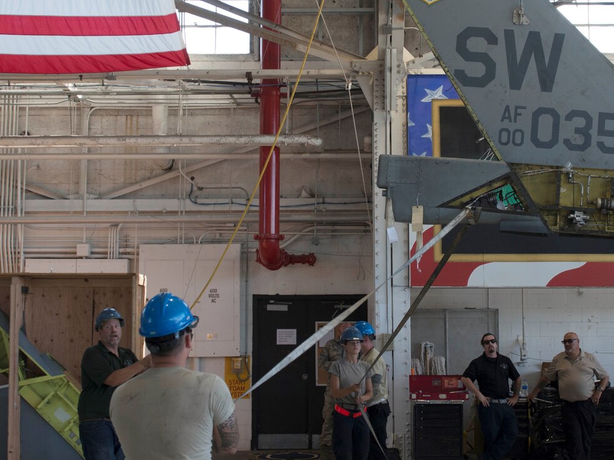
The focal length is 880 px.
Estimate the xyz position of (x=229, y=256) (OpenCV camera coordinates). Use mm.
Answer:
(-1136, 380, 12886)

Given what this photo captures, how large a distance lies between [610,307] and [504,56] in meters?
7.92

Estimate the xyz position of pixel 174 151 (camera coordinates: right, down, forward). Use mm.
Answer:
(-1897, -1123, 12648)

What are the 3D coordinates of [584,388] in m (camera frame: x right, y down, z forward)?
(2.97, 1.70, 9.32)

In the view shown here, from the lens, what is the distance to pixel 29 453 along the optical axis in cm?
853

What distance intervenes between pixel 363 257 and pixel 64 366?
5.28 m

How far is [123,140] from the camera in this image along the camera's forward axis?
11.5 meters

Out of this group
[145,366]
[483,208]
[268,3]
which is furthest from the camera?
[268,3]

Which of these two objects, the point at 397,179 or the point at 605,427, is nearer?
the point at 397,179

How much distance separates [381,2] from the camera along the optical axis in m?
10.6

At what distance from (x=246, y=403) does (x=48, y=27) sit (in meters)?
6.73

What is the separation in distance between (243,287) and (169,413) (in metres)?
10.1

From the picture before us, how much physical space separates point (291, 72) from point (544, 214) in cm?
673

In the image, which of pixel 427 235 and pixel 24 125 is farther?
pixel 24 125

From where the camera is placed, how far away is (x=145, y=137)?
36.7 feet

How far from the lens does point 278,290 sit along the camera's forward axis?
1304 centimetres

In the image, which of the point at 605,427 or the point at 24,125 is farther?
the point at 24,125

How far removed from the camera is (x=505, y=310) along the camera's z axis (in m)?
12.0

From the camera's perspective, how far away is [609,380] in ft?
37.1

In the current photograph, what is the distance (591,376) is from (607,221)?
503 cm

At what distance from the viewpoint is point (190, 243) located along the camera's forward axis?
13086mm

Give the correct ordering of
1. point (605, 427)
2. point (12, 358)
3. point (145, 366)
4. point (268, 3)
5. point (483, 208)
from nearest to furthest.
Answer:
1. point (145, 366)
2. point (483, 208)
3. point (12, 358)
4. point (605, 427)
5. point (268, 3)

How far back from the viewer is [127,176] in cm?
1333
